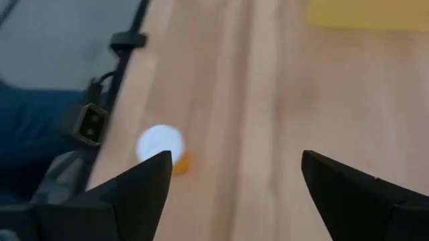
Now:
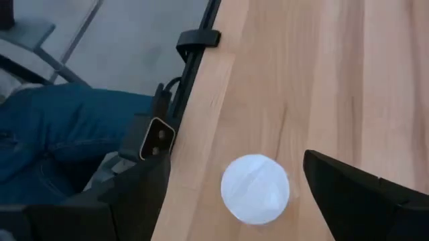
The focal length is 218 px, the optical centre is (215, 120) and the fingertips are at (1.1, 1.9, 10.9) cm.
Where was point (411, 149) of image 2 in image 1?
[272, 123]
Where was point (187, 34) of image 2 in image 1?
[118, 35]
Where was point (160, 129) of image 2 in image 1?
[93, 114]
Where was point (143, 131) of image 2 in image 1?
[77, 115]
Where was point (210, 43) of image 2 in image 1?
[137, 45]
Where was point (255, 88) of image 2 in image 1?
[174, 81]
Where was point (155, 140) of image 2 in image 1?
[90, 123]
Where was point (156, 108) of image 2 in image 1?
[88, 98]
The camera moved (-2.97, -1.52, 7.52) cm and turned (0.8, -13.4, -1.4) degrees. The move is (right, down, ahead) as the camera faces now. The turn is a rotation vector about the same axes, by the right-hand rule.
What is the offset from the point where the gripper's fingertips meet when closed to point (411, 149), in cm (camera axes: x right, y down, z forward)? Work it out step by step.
Same point in image 1: (272, 123)
Lens distortion: small
Corrected for the turn = (272, 123) rotated by (-0.8, 13.4, 1.4) degrees = (331, 129)
Parallax in x = 331 − 411 = -80 px
Pixels from centre = 331 − 215 = 116 px
Depth = (focal length × move right − pixels from centre × move ahead) / parallax = (218 × (-2.97) − 116 × 7.52) / (-80) = (-647.46 − 872.32) / (-80) = -1519.78 / (-80) = 19.0 cm
Right of the camera ≈ 17.4 cm
Down from the camera ≈ 2.6 cm
From the fingertips = (right, down, depth) − fingertips = (17.4, 2.6, 19.0) − (1.1, 1.9, 10.9) = (16.3, 0.7, 8.1) cm
If I closed now, would that point be between the fingertips? no
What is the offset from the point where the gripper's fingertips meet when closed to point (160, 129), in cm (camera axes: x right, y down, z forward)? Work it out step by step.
Same point in image 1: (93, 114)
Lens distortion: small
Corrected for the turn = (93, 114) rotated by (-0.8, 13.4, 1.4) degrees = (153, 115)
Parallax in y = 115 − 129 = -14 px
Pixels from centre = 115 − 120 = -5 px
Depth = (focal length × move down − pixels from centre × move ahead) / parallax = (218 × (-1.52) − (-5) × 7.52) / (-14) = (-331.36 − (-37.6)) / (-14) = -293.76 / (-14) = 21.0 cm
Right of the camera = (x − centre x) × depth / focal length = (160 − 215) × 21.0 / 218 = -5.3 cm
Down from the camera = (y − centre y) × depth / focal length = (129 − 120) × 21.0 / 218 = 0.9 cm
From the fingertips = (right, down, depth) − fingertips = (-5.3, 0.9, 21.0) − (1.1, 1.9, 10.9) = (-6.4, -1.0, 10.1) cm
If I closed now, would that point be between the fingertips? no
